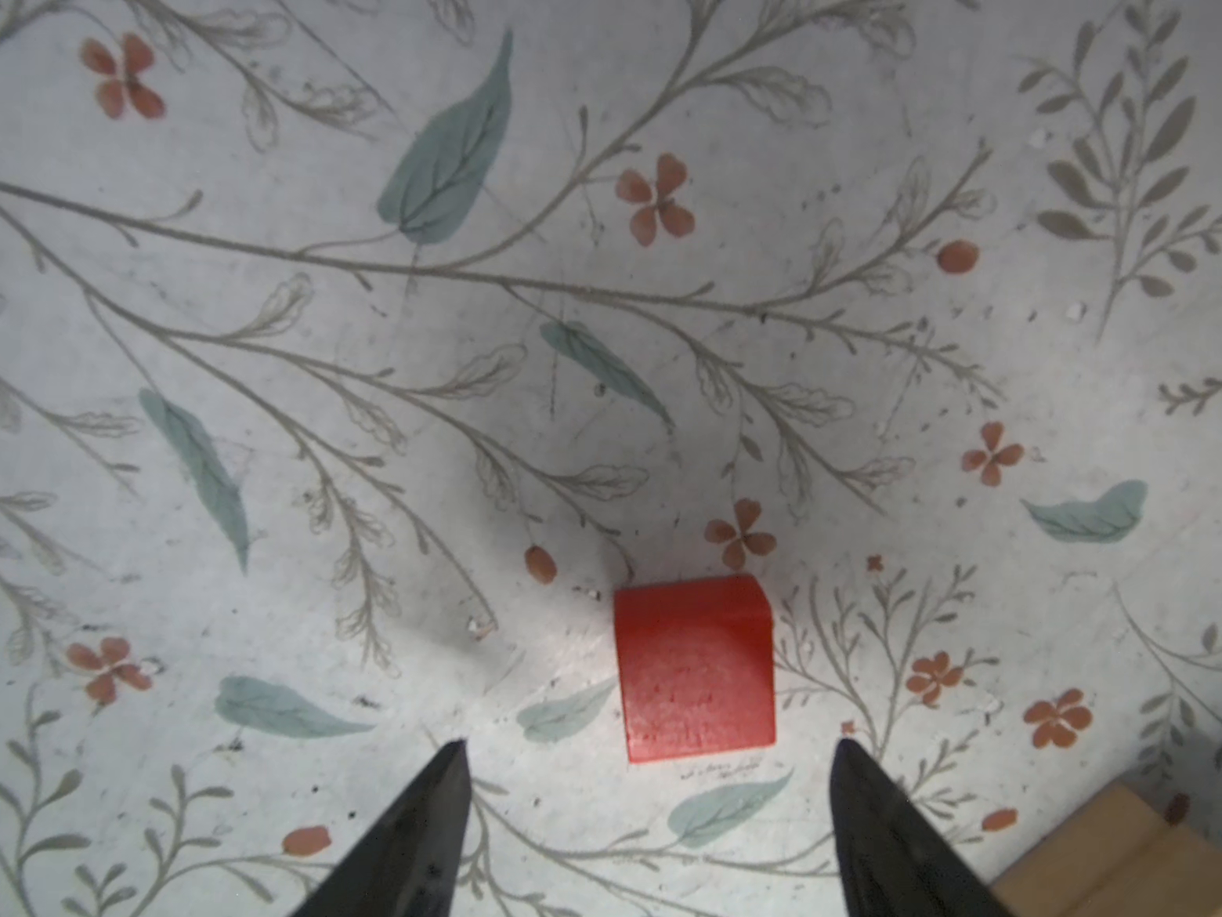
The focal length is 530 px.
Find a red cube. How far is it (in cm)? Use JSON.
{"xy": [695, 668], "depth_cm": 10.1}
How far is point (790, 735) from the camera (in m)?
0.125
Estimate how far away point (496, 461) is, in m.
0.104
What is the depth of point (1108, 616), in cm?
12.3
